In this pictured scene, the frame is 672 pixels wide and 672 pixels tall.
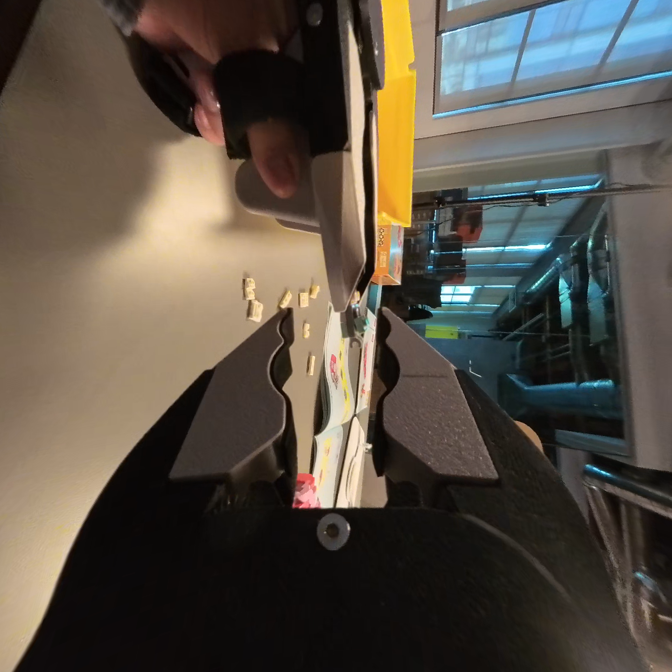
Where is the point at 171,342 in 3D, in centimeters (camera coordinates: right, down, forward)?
(-9.7, 0.4, 16.7)

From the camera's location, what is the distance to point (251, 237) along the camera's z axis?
0.764ft

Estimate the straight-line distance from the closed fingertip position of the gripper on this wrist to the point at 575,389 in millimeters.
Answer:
5050

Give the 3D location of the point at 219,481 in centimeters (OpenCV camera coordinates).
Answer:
(-2.6, 3.2, 6.2)

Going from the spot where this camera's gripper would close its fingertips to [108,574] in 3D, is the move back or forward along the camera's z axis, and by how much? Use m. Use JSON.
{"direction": "back", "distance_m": 0.105}

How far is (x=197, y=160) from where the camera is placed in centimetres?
17.6

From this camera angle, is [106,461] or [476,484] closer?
[476,484]

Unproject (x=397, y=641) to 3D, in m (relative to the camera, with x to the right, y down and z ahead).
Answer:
(0.008, 0.042, 0.039)

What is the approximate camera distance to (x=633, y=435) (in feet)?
7.40

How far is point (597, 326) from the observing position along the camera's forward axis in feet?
10.71

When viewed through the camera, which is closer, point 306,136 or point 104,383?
point 306,136

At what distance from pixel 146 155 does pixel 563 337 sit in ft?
18.54

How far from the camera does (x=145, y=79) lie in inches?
5.58

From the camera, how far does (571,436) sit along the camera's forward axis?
3319mm

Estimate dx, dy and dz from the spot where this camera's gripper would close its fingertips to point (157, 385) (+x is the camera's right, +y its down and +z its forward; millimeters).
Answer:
(-101, 42, 6)

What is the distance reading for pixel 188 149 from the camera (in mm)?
170

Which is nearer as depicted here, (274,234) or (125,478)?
(125,478)

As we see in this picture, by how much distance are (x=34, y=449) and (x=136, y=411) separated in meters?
0.04

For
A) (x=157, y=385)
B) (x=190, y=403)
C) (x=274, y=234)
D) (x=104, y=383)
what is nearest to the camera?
(x=190, y=403)

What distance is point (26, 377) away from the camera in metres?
0.11

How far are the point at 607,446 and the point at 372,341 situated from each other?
325.2cm

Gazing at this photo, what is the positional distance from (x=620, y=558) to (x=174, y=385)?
4.29 meters

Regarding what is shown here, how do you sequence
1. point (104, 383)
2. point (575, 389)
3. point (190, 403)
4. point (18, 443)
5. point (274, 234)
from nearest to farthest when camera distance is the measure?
point (190, 403)
point (18, 443)
point (104, 383)
point (274, 234)
point (575, 389)

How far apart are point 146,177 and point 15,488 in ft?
0.48

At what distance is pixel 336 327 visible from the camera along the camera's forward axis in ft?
1.49

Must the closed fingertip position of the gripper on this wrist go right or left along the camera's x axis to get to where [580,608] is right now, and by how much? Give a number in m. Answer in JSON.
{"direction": "right", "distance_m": 0.039}

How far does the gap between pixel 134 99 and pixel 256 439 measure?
17.6 cm
